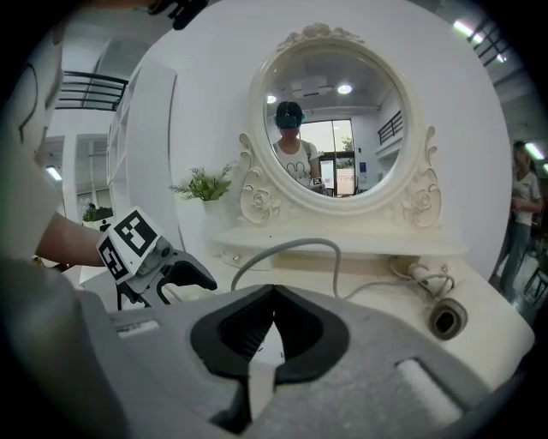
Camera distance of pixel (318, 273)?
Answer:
32.1 centimeters
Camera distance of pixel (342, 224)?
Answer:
35.7 centimeters
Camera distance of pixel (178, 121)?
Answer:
51.0 centimeters
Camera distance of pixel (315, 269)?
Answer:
33.9 centimeters
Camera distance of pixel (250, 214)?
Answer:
44.6 centimeters
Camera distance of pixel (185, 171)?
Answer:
55.8 centimeters
